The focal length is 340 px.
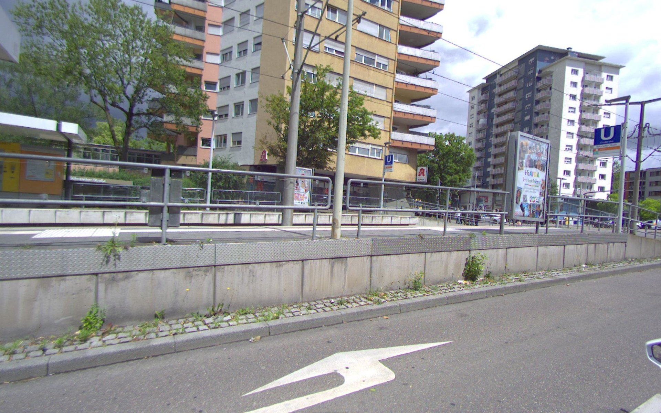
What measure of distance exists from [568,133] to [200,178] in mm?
84297

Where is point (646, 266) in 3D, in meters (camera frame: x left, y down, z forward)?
(-8.97, 1.57, 9.69)

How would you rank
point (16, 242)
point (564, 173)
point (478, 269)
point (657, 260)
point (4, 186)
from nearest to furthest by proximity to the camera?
point (16, 242) < point (478, 269) < point (657, 260) < point (4, 186) < point (564, 173)

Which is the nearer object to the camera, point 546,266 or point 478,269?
point 478,269

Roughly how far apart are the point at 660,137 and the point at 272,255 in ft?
101

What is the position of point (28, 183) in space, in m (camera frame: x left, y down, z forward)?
(10.34, -0.83, 11.50)

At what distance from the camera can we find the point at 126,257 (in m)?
3.65

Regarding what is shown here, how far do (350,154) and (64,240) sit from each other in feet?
93.7

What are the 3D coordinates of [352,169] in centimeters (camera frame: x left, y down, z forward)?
(-179, -356, 3168)

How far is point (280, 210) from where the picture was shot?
10.5 meters

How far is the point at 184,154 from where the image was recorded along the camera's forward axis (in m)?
34.5

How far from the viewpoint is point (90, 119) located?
100 ft

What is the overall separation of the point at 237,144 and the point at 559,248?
28.2 metres

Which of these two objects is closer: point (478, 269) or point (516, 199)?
point (478, 269)

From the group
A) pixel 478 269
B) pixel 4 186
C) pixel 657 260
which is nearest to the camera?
pixel 478 269

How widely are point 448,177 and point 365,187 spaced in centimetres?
1053

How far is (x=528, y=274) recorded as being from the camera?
23.7 ft

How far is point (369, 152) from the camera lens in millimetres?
33132

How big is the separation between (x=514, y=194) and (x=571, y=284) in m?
2.07

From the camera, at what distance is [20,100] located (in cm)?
2674

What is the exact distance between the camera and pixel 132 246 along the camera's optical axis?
3.71 m

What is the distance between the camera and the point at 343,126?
5.16 metres

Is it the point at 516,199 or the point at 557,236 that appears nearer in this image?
the point at 516,199
